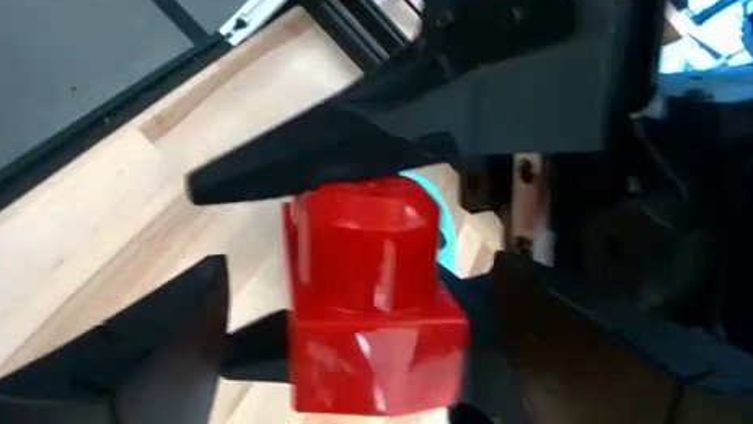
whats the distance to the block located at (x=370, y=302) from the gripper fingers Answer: approx 11 mm
